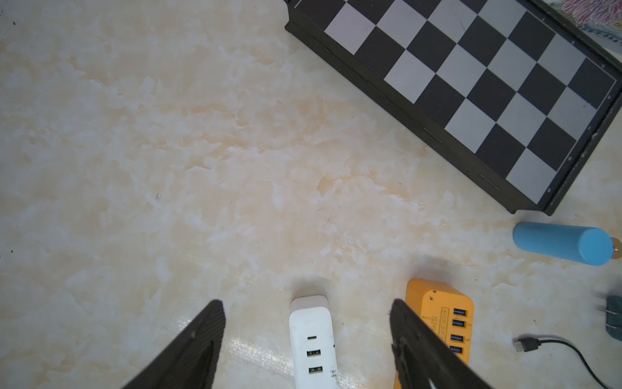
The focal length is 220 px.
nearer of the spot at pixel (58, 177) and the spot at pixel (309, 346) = The spot at pixel (309, 346).
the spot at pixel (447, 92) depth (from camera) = 8.1 inches.
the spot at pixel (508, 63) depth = 8.2 inches.
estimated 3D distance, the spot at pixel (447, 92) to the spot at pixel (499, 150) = 2.7 inches.
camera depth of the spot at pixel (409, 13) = 8.2 inches.
